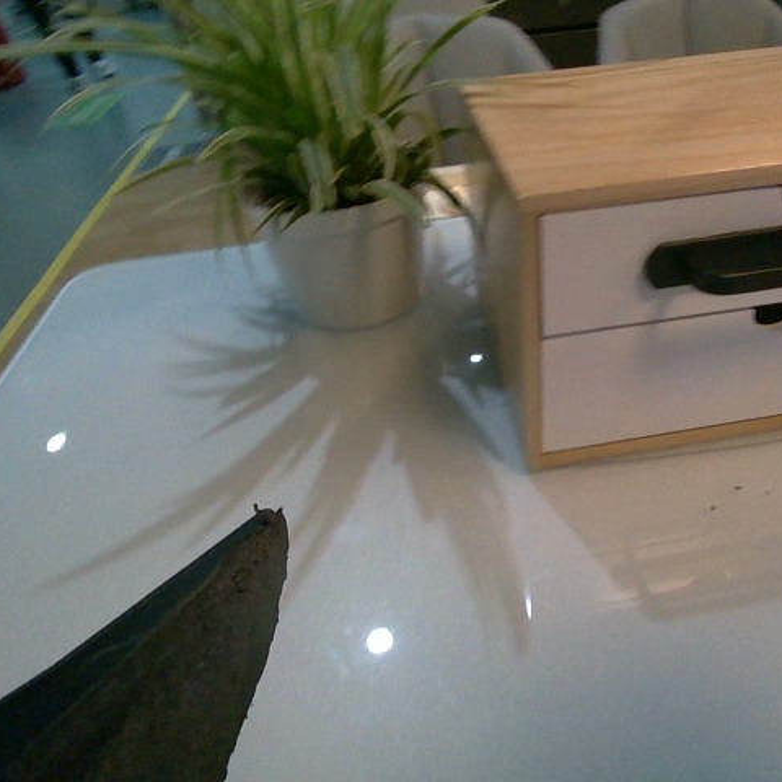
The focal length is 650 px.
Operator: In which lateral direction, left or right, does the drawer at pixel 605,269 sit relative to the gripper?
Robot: right
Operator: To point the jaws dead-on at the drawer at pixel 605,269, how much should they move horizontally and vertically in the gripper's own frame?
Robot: 59 mm to the right, 54 mm down
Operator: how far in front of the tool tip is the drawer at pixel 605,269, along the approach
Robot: about 290 mm
